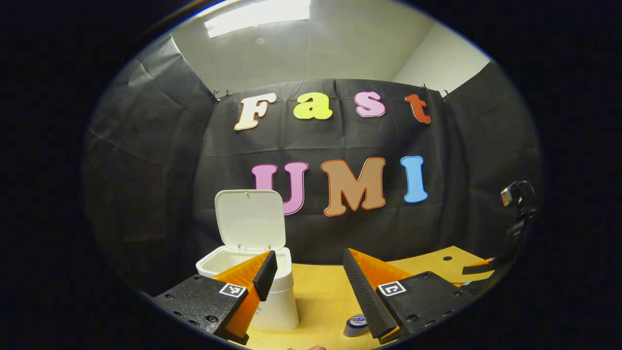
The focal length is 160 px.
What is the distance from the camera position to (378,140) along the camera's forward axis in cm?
74.5

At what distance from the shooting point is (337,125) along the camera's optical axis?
0.79 meters

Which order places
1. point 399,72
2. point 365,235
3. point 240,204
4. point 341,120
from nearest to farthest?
point 240,204 → point 365,235 → point 341,120 → point 399,72

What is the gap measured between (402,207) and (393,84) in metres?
0.92

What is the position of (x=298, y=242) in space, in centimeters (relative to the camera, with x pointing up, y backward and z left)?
(-38.9, -72.5, 6.2)

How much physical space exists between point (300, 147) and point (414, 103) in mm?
806

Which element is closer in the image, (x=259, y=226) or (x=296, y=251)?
(x=259, y=226)

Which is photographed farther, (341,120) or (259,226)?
(341,120)

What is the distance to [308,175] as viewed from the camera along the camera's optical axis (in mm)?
762

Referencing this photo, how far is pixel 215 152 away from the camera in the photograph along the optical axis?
0.84m

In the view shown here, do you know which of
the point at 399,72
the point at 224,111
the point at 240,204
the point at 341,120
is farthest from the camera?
the point at 399,72

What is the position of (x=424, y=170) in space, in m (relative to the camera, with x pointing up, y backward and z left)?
(0.037, -0.675, -0.625)

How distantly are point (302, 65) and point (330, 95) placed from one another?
111.6cm

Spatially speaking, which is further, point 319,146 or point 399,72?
point 399,72

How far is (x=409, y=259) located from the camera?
55.0 centimetres

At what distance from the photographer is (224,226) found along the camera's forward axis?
1.185ft

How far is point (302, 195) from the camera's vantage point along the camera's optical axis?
0.75 metres

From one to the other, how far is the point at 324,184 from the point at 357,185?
164 mm

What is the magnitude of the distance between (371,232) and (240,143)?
0.92 metres

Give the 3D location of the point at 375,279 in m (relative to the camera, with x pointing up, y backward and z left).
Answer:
(-0.082, -0.078, -0.046)

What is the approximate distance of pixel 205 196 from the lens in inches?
30.86

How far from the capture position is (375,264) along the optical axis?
10.0cm

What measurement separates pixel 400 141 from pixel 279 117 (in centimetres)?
70.7
